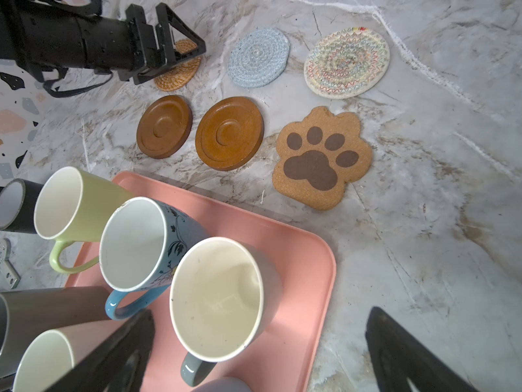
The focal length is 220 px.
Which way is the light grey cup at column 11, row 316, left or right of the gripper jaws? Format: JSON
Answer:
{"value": "left"}
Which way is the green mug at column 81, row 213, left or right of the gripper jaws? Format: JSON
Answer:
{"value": "left"}
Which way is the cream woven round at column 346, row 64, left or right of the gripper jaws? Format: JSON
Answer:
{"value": "right"}
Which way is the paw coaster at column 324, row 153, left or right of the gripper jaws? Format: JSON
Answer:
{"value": "right"}
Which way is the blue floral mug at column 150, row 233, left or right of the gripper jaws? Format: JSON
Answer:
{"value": "left"}
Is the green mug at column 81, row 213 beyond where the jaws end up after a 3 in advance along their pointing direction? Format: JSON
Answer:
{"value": true}
